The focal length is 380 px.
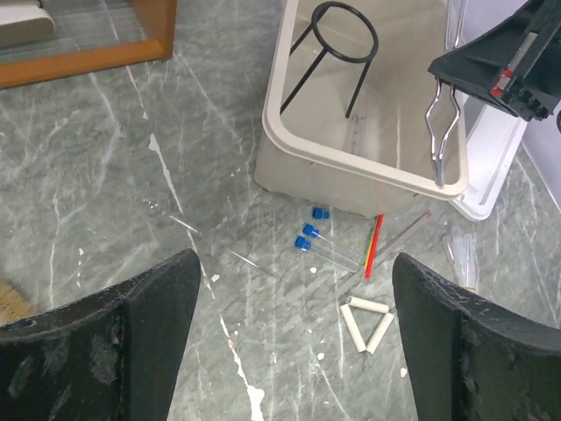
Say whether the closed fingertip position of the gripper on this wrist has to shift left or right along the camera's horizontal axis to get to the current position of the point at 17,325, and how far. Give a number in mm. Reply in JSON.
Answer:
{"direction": "left", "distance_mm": 60}

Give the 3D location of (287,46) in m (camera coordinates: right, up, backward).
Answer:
(0.007, 0.151, -0.350)

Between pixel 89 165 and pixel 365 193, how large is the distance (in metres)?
0.29

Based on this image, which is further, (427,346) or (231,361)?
(231,361)

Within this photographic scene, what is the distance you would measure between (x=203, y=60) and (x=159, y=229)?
232 mm

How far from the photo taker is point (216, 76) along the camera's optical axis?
0.49 m

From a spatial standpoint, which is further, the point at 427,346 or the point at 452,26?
the point at 452,26

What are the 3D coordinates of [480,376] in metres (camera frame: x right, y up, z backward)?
(0.038, -0.032, -0.069)

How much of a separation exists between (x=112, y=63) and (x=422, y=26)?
39.0 cm

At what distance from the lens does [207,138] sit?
457 millimetres

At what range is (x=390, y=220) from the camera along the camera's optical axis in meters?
0.50

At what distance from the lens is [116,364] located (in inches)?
3.43

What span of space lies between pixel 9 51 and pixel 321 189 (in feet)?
1.15

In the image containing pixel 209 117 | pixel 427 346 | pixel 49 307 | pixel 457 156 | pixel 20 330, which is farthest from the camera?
pixel 209 117

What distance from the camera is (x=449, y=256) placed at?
508mm

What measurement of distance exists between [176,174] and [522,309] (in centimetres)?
50.9

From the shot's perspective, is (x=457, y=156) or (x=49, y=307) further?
(x=457, y=156)

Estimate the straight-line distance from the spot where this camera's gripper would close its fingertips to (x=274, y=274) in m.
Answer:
0.28

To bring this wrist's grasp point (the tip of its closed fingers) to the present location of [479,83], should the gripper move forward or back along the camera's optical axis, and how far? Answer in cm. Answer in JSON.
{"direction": "forward", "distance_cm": 15.3}

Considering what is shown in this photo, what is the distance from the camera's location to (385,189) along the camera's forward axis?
0.37 m

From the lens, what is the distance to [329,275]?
0.44 metres

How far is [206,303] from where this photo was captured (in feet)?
1.29

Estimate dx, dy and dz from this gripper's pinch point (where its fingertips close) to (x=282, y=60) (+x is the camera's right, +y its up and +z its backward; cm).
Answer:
(-0.4, 15.3, -19.4)

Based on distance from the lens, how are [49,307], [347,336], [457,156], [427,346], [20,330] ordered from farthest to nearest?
1. [347,336]
2. [457,156]
3. [49,307]
4. [427,346]
5. [20,330]

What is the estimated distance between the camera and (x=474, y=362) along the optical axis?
0.234 ft

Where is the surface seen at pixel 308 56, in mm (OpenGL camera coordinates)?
(41, 223, -547)

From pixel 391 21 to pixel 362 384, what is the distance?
1.513 ft
